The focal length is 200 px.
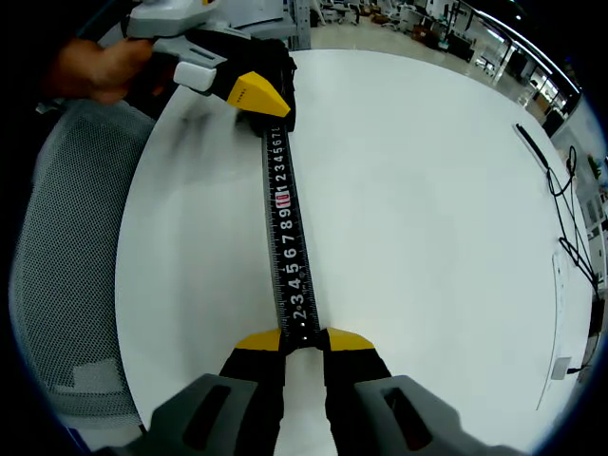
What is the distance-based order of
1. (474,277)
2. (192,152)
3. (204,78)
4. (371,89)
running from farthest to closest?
1. (371,89)
2. (192,152)
3. (474,277)
4. (204,78)

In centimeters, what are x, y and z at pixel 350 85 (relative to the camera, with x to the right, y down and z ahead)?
(5.8, -19.9, 21.0)

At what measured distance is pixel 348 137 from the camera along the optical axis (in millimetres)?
178

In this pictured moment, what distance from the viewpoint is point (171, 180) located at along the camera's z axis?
174mm

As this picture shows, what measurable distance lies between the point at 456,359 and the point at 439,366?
19 mm

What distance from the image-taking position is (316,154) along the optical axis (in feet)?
0.56

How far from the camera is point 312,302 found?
0.11 meters

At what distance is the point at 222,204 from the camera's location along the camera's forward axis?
16.1 cm

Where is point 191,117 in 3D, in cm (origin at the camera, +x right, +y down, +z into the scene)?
(-15.7, -16.2, 20.8)

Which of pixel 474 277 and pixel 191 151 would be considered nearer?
pixel 474 277

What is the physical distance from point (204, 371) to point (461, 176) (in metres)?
0.30

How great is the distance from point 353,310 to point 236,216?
116 millimetres

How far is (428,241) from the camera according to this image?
14.3 centimetres

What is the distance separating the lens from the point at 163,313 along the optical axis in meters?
0.13

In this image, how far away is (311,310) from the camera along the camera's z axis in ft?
0.36

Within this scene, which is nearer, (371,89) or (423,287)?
(423,287)

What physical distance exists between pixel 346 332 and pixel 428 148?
19.7cm
